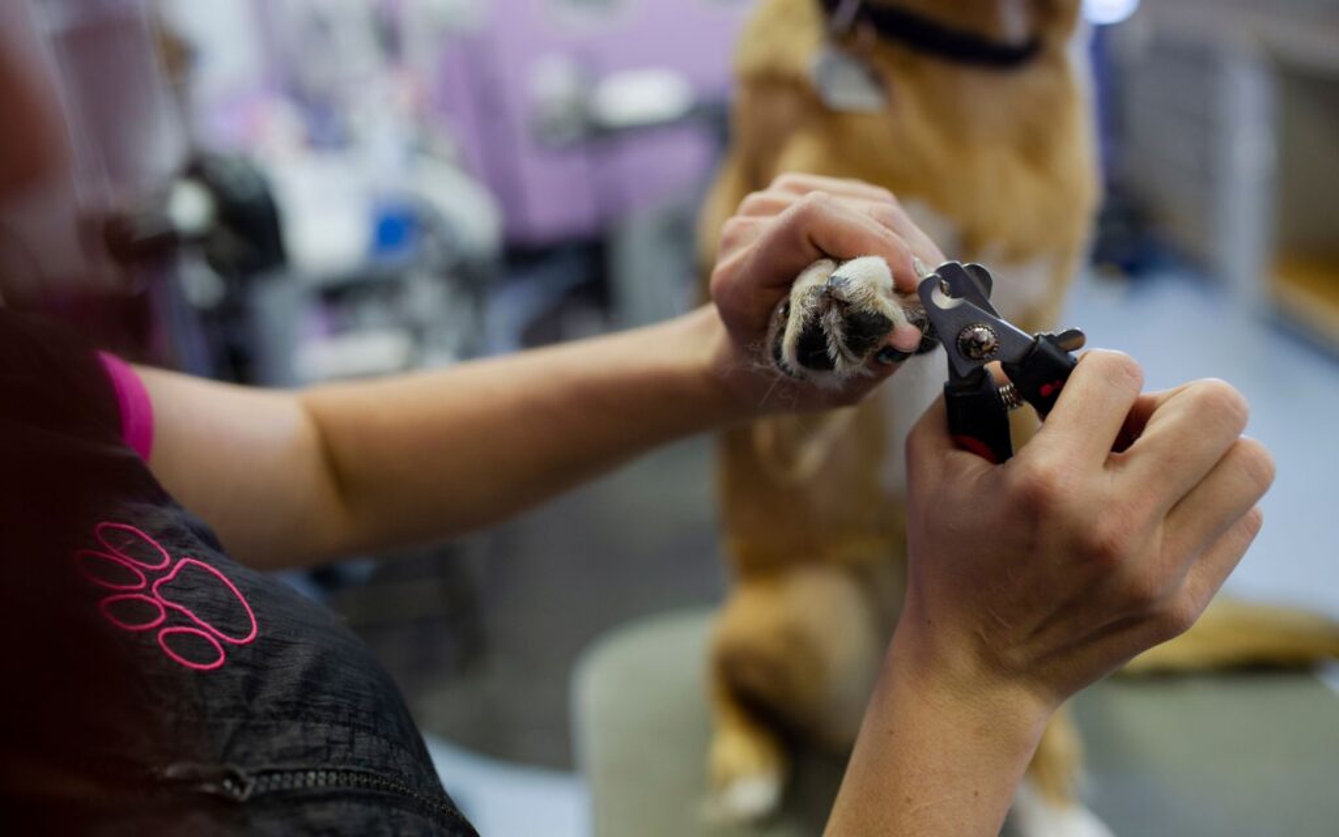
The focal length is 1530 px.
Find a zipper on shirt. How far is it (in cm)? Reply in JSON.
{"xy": [296, 781], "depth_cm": 67.0}
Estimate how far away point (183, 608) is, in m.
0.71
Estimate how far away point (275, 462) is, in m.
0.98
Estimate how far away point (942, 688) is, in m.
0.71
